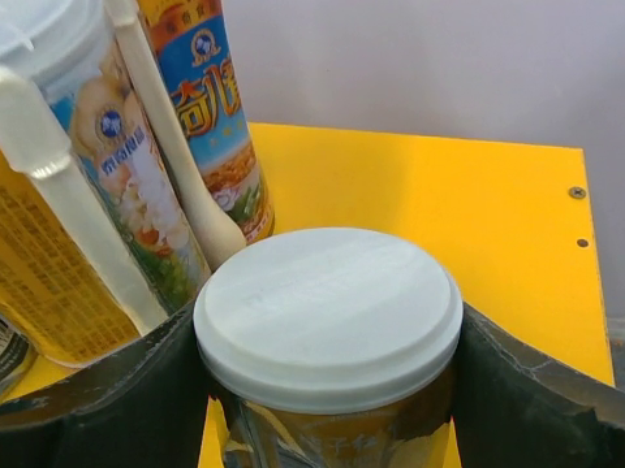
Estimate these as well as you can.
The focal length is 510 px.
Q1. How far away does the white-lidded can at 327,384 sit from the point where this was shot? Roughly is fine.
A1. about 10 cm

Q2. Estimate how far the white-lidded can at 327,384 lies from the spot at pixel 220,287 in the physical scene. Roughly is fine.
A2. about 4 cm

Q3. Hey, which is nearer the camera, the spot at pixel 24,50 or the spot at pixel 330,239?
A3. the spot at pixel 24,50

